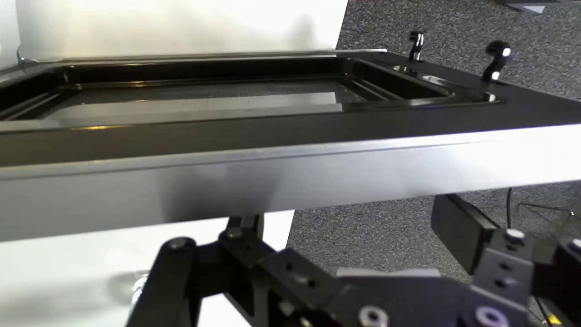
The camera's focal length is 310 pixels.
When you look at this picture and think about how far things are from the camera, which would you say is nearer, the point at (504, 303) or the point at (102, 200)? The point at (504, 303) is nearer.
Is the point at (292, 14) or is the point at (44, 165) the farther one from the camera? The point at (292, 14), it's more distant.
Okay, the point at (57, 258) versus the point at (308, 313): which one's closer to the camera? The point at (308, 313), by the look of it.
